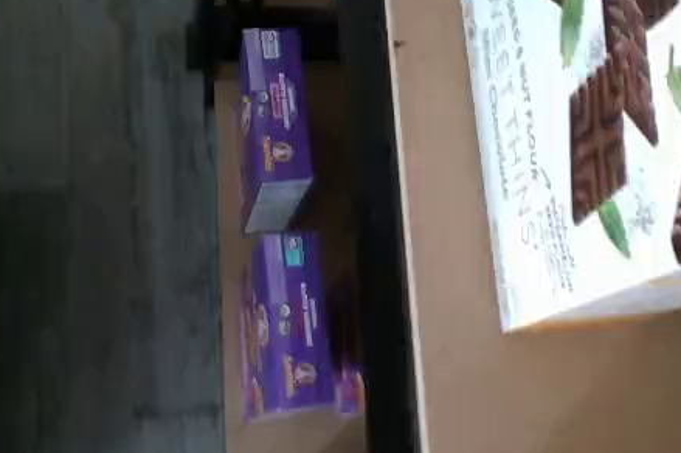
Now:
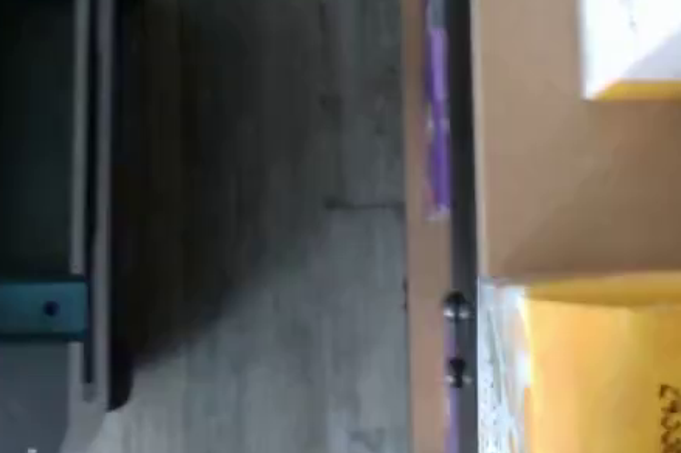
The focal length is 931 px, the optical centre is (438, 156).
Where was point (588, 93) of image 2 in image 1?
[507, 328]
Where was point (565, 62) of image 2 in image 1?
[487, 303]
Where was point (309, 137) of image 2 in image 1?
[118, 343]
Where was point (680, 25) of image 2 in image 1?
[617, 293]
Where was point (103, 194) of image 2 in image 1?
out of view
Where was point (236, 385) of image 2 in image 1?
out of view
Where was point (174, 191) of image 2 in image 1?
out of view
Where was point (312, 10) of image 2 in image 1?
[123, 213]
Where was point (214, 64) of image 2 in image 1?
[15, 271]
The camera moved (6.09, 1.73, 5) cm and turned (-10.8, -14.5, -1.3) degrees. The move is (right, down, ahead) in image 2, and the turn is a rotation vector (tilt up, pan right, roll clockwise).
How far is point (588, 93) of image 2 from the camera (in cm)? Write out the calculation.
Same point in image 1: (507, 328)
Lens distortion: small
Without the rotation = (507, 328) rotated by (10.8, 14.5, 1.3) degrees = (749, 158)
Shift in x = 749 - 588 = 161 px
Pixels from centre = 749 - 438 = 311 px
Depth = (focal length · move right - pixels from centre · move ahead) / shift = (931 · 6.09 - 311 · 5) / 161 = (5669.79 - 1555) / 161 = 4114.79 / 161 = 25.6 cm
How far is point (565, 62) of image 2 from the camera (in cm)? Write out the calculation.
Same point in image 1: (487, 303)
Lens distortion: small
Without the rotation = (487, 303) rotated by (10.8, 14.5, 1.3) degrees = (729, 132)
Shift in x = 729 - 565 = 164 px
Pixels from centre = 729 - 438 = 291 px
Depth = (focal length · move right - pixels from centre · move ahead) / shift = (931 · 6.09 - 291 · 5) / 164 = (5669.79 - 1455) / 164 = 4214.79 / 164 = 25.7 cm
